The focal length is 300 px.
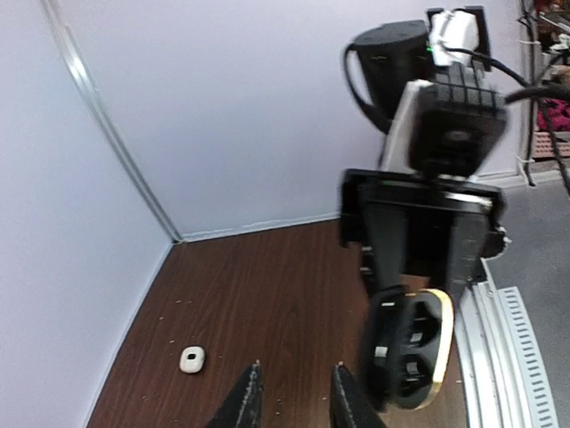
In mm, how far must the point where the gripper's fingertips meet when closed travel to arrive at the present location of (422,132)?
99

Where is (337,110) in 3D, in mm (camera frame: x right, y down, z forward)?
(96, -240, 602)

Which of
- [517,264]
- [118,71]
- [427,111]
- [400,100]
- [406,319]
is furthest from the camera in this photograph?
[118,71]

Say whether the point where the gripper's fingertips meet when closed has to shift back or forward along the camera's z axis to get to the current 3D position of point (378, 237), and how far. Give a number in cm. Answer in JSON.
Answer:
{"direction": "forward", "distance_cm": 5.1}

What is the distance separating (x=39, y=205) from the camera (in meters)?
0.485

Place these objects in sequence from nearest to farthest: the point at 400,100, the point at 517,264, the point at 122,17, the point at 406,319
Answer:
the point at 406,319, the point at 400,100, the point at 517,264, the point at 122,17

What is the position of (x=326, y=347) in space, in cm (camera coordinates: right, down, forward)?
(5.5, 20.3, 46.2)

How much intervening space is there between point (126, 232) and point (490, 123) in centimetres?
83.0

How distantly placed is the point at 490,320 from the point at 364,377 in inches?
15.98

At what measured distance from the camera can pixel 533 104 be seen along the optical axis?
0.477 m

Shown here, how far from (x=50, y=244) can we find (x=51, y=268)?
0.052 meters

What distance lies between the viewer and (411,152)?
11.8cm

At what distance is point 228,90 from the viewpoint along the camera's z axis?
607 millimetres

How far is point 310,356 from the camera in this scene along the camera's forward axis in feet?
1.503

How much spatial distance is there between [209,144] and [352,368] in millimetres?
583

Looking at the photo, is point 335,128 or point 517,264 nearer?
point 517,264

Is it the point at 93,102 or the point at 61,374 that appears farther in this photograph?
the point at 93,102

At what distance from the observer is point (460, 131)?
0.093 meters

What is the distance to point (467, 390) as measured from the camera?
32.3 centimetres

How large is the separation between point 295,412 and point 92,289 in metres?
0.532

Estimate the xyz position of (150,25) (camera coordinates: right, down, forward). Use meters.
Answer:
(-0.318, -0.442, 0.519)

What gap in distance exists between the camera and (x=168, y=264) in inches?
31.13

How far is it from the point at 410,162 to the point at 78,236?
0.717 m

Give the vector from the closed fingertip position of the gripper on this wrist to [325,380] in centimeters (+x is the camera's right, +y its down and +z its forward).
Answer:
(4.9, 18.8, 32.4)

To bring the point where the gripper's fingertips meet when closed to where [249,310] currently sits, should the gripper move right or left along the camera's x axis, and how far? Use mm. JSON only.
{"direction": "left", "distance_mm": 87}

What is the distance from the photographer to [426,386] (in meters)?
0.104
